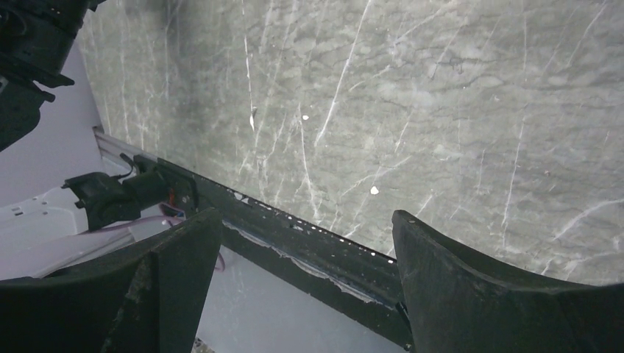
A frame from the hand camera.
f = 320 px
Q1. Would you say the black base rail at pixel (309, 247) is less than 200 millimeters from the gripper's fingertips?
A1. no

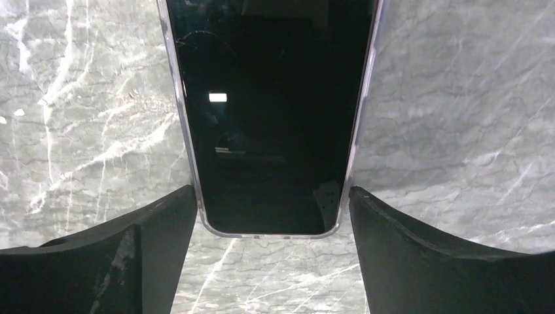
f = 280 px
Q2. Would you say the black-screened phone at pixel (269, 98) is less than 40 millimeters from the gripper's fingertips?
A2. no

